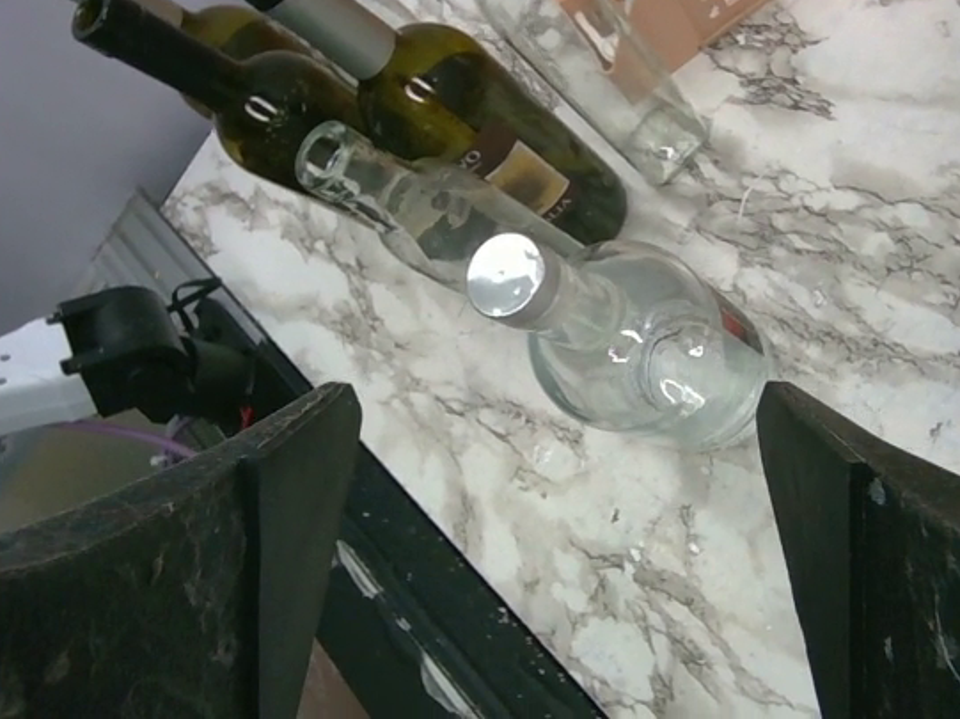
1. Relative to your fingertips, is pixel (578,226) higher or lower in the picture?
Higher.
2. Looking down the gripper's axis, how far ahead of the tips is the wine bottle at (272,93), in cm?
27cm.
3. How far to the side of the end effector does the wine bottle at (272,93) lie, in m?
0.16m to the left.
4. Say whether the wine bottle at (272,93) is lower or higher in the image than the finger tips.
Higher.
